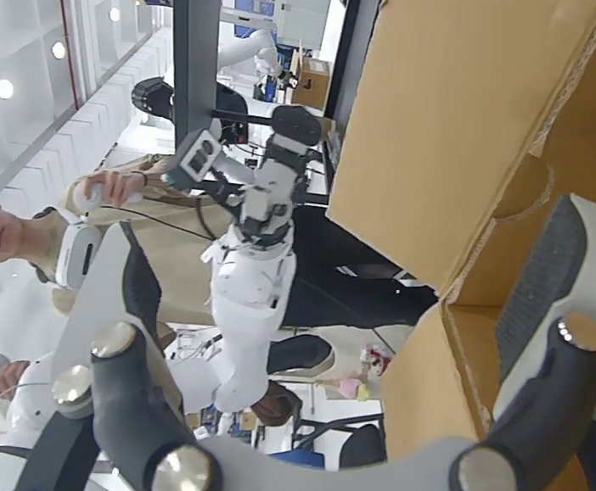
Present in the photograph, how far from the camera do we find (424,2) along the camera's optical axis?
210 millimetres

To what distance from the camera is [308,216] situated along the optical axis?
1005mm

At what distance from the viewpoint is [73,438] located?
0.285ft

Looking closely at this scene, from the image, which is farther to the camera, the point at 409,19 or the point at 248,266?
the point at 248,266

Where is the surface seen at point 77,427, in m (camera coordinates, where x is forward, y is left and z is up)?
(0.088, 0.040, -0.034)

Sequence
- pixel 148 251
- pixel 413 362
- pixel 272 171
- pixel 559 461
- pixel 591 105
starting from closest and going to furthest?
pixel 559 461
pixel 591 105
pixel 413 362
pixel 272 171
pixel 148 251

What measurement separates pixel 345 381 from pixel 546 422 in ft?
4.490

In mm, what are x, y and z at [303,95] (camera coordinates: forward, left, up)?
(1639, -18, 598)

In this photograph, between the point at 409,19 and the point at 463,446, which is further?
the point at 409,19

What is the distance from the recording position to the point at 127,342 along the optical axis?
8.5cm

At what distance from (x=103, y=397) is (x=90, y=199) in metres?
1.011

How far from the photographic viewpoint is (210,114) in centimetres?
99.1

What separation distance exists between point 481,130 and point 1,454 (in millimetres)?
580

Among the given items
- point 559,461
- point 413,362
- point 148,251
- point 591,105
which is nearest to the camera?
point 559,461

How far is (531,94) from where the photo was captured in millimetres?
198

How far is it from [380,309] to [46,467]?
38.87 inches

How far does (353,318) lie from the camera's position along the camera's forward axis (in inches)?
40.06

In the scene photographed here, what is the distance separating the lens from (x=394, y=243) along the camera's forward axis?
31.7 cm

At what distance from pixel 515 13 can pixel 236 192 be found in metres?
0.369

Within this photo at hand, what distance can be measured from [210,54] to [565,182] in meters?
0.826

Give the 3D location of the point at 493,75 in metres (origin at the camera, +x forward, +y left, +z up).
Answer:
(0.206, -0.109, 0.093)

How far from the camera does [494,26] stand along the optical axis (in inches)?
7.56

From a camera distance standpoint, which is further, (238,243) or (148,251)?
(148,251)
